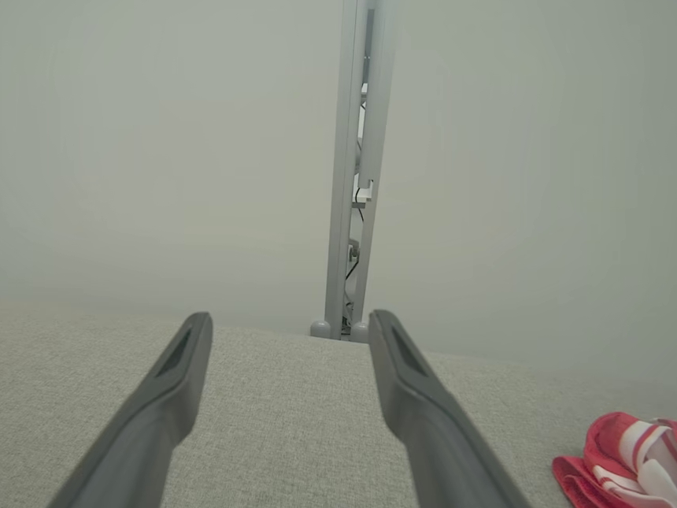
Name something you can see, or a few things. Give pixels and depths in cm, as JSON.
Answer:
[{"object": "garment", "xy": [670, 474], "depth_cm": 23.5}]

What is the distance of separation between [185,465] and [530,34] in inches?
25.64

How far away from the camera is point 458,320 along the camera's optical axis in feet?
2.32

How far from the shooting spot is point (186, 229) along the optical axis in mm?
678

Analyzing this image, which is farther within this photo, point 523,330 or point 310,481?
point 523,330

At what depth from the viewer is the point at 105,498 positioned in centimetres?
4.9

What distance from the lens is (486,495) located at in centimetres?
5.9

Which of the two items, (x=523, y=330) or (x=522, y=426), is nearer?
(x=522, y=426)

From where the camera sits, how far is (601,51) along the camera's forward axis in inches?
22.50

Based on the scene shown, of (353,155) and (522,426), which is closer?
(522,426)

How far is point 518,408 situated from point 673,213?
18.72 inches

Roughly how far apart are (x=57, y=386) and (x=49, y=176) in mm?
541

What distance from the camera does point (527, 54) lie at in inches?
22.86

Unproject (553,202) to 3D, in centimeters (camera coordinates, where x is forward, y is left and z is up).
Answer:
(63.4, -31.9, 7.6)

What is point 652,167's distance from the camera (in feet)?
1.99

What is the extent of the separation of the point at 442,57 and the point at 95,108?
0.55 meters

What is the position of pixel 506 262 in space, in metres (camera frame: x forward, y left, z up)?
(0.669, -0.268, -0.016)

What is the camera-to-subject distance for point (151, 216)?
26.50 inches
